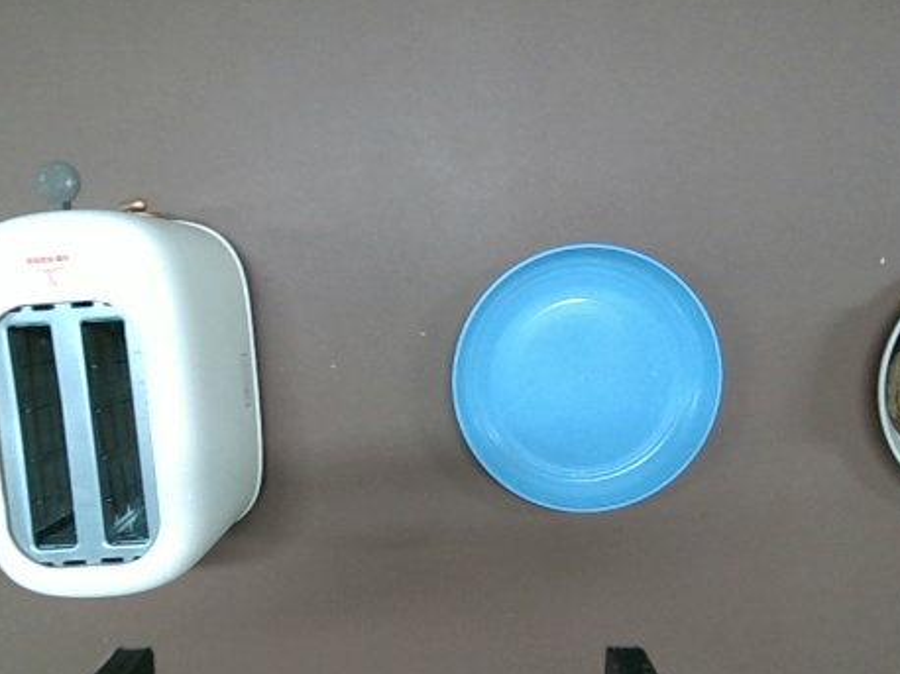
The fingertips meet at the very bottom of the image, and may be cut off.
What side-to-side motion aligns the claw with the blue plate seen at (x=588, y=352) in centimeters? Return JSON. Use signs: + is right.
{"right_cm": 12.9}

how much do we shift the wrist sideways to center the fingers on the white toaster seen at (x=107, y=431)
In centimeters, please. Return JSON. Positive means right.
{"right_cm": -18.3}

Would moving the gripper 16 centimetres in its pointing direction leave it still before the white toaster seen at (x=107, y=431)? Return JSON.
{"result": true}

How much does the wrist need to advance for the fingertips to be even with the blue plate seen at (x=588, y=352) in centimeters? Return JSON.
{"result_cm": 41.8}

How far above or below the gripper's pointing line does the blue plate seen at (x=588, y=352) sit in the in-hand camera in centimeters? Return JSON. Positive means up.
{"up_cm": 4.4}

